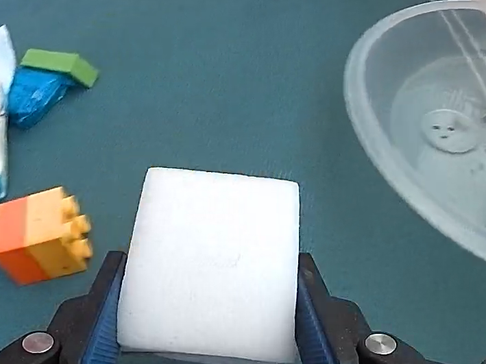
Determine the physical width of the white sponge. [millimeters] 44
